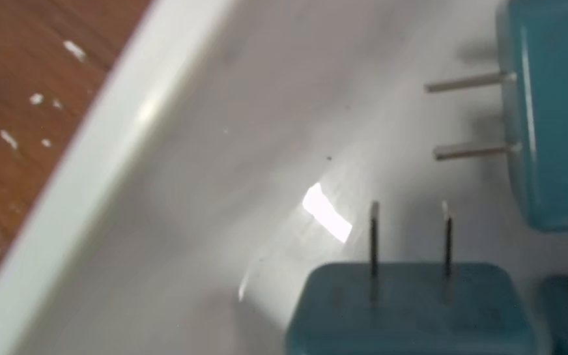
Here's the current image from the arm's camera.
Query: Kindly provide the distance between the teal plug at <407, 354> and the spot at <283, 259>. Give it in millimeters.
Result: 56 mm
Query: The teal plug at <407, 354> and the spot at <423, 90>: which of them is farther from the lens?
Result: the spot at <423, 90>
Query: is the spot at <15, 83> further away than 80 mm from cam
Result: yes
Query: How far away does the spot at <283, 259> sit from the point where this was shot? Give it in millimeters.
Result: 120 mm
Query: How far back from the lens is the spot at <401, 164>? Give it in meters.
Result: 0.102 m
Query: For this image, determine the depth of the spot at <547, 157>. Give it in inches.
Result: 2.5 in
